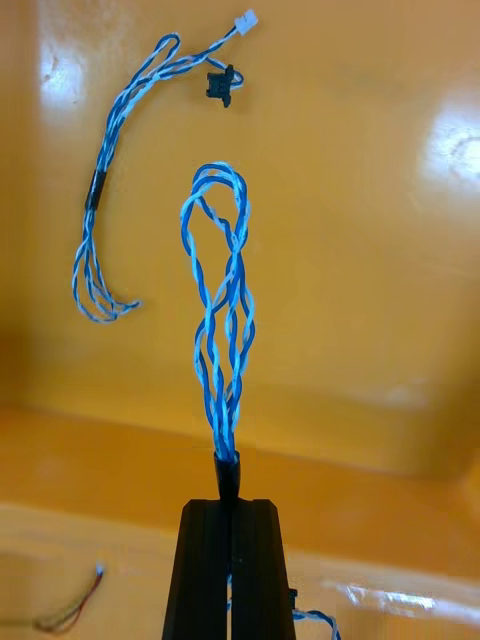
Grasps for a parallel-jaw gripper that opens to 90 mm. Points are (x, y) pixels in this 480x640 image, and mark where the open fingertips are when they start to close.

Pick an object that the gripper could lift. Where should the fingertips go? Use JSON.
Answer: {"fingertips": [[184, 78], [257, 97]]}

